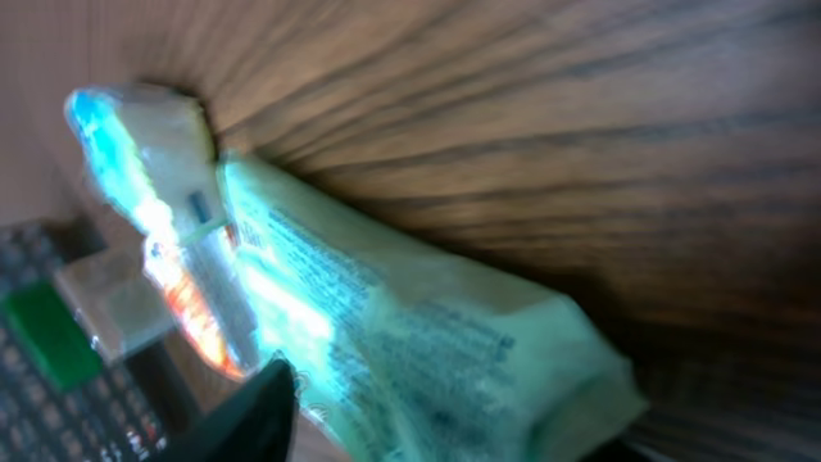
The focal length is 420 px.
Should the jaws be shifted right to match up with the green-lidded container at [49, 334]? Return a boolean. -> False
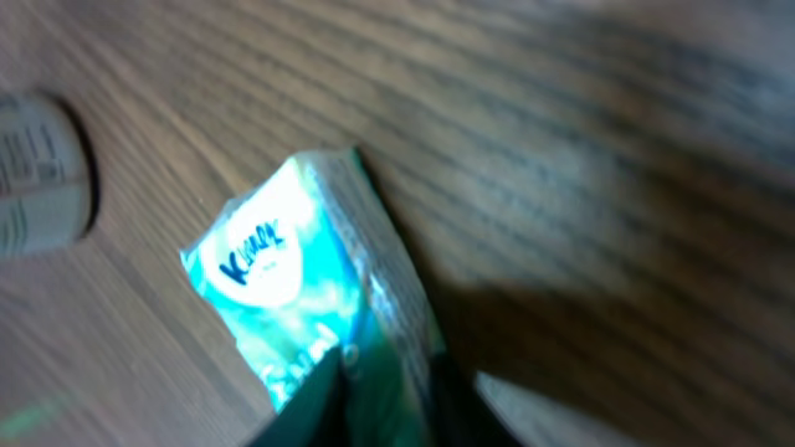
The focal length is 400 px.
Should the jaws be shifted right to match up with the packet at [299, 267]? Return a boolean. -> False
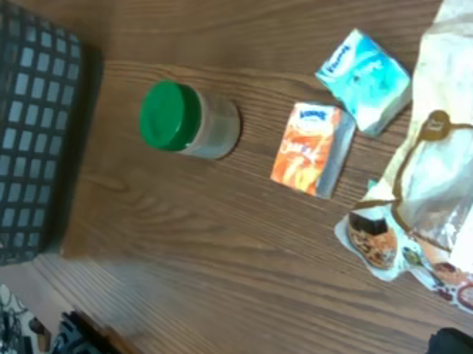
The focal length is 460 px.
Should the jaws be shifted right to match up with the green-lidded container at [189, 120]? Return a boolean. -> False
